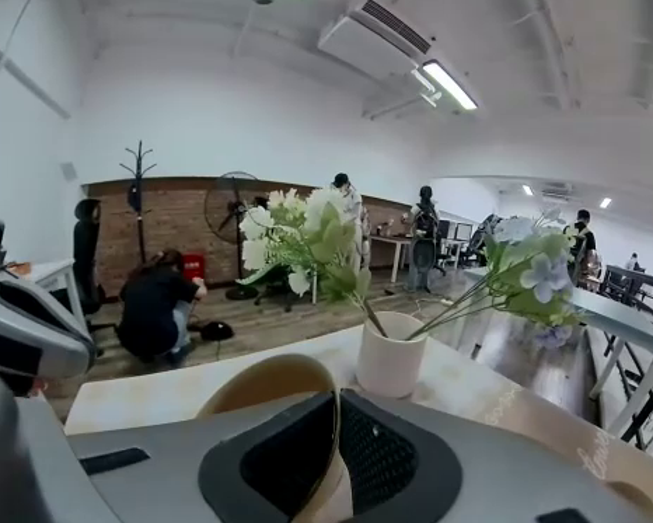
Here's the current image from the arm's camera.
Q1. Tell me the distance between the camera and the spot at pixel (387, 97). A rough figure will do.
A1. 2.9 m.

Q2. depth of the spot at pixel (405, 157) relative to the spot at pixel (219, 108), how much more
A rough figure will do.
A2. 1.4 m.

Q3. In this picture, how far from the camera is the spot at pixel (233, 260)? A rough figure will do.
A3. 2.7 m.

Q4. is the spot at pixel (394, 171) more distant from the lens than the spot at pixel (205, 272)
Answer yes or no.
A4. Yes.

